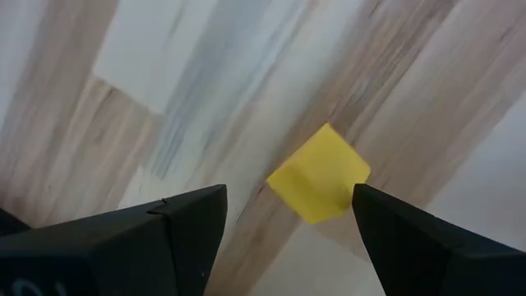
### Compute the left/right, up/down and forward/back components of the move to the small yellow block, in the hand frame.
right by 1.1 centimeters, up by 0.4 centimeters, forward by 0.7 centimeters

